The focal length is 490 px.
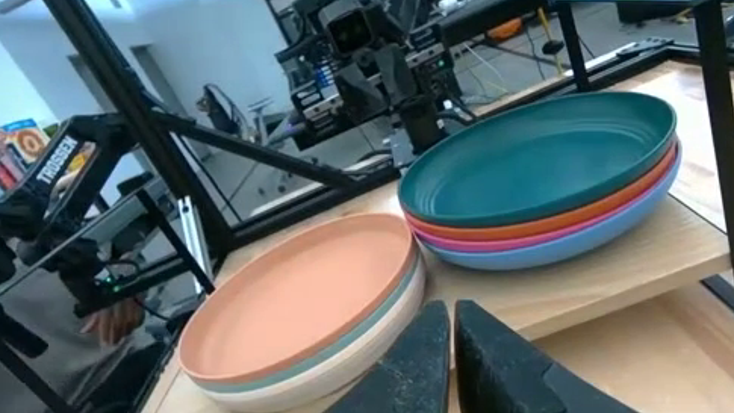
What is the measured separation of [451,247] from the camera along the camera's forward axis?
1.016 feet

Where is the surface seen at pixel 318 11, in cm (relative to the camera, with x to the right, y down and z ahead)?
(-5.5, -22.7, 59.5)

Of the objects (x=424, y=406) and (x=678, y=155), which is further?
(x=678, y=155)

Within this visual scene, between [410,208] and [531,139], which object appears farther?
[531,139]

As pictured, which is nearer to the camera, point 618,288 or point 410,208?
point 618,288

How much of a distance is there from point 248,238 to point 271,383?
53.3 cm

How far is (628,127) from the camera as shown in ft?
1.13

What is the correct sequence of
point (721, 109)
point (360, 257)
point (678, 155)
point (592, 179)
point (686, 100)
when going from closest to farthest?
1. point (721, 109)
2. point (678, 155)
3. point (592, 179)
4. point (360, 257)
5. point (686, 100)

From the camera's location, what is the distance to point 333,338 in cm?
28.2

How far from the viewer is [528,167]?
389mm

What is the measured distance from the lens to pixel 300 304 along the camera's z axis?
15.56 inches

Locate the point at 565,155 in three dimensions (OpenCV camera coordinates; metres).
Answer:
(0.155, -0.040, 0.376)

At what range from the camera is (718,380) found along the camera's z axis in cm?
22.9

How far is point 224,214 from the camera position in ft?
2.75

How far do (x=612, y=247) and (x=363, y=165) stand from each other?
576 mm

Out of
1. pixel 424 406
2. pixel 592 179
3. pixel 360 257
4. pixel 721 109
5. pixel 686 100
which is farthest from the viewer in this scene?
pixel 686 100

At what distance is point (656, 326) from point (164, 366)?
0.46 metres

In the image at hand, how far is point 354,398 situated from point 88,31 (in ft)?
2.50

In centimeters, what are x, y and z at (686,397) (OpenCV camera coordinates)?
(16.1, 9.6, 22.9)

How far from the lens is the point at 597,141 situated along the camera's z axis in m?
0.36

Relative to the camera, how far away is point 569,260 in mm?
295

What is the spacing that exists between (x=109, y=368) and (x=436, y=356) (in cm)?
61.7

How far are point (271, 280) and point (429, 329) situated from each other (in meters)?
0.37
